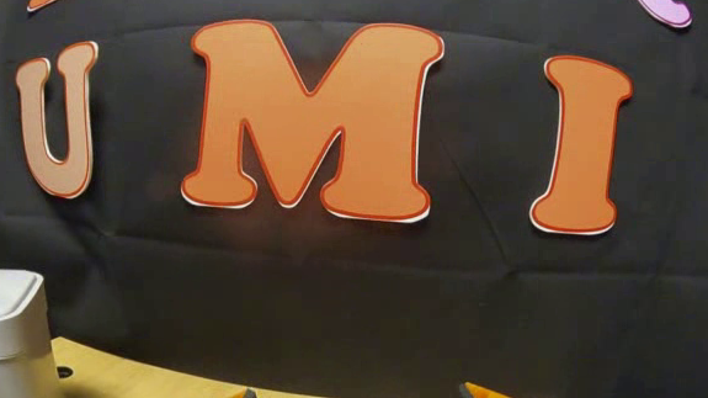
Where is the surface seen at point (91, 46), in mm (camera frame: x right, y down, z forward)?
(-435, -302, 511)

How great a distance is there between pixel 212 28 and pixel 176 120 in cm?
17.0

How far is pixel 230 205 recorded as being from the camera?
53.5 centimetres

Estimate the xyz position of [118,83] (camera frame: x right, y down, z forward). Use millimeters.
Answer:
(-386, -225, 547)

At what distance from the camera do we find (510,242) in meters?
0.515

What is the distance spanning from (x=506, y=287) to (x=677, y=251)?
1.083 ft

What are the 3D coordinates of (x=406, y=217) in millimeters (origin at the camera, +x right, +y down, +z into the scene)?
(70, 27, 518)

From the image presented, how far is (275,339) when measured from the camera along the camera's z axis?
1.874 ft

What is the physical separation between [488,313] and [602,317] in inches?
8.10

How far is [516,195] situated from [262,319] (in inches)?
16.73

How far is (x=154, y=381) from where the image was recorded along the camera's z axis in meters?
0.563

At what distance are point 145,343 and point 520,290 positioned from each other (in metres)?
0.638

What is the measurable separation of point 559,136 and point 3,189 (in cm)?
101.0

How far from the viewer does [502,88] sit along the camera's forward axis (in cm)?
50.2

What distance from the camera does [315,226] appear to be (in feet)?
1.744

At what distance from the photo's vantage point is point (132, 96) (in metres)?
0.544

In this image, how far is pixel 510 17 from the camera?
1.637 feet

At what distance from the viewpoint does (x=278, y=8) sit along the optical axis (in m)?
0.525
